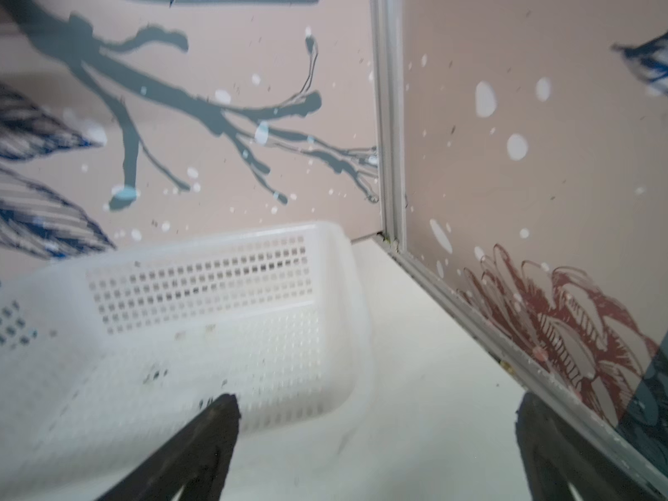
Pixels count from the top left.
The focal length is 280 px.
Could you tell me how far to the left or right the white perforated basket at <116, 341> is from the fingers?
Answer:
left by 32.9 cm
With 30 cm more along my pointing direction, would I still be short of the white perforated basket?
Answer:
nope
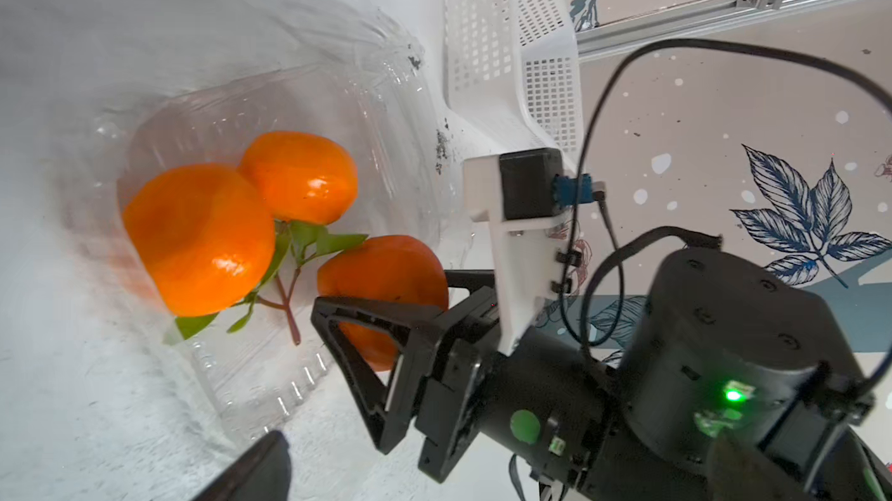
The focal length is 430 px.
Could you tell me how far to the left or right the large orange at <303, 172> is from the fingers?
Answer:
left by 10.0 cm
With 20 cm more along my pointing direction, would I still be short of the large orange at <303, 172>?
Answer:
nope
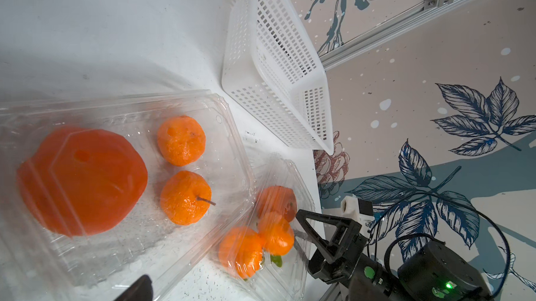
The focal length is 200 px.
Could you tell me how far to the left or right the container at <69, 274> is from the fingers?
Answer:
left by 15.3 cm
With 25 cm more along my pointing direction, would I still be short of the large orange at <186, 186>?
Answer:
nope
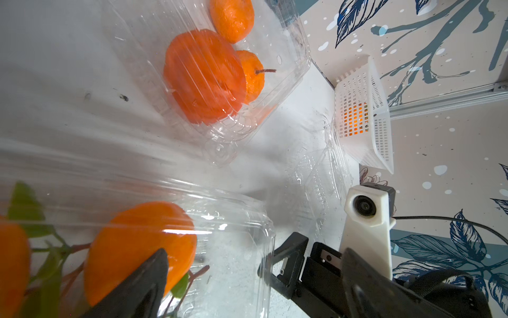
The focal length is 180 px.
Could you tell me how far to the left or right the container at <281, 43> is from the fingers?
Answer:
right by 5.7 cm
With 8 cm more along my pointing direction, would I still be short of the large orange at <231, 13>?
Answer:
yep
